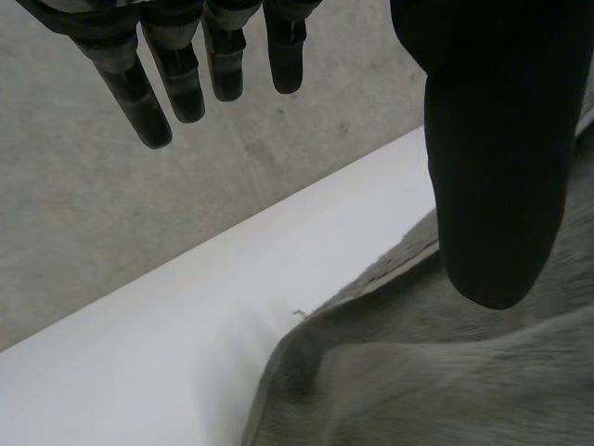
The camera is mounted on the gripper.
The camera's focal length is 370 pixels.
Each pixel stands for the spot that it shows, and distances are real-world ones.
Straight-line distance, point (17, 112) to point (248, 217): 37.9 cm.
Straight-line distance, point (96, 332) to point (339, 21): 66.5 cm.
Straight-line distance, point (405, 114) to point (20, 345): 81.5 cm.
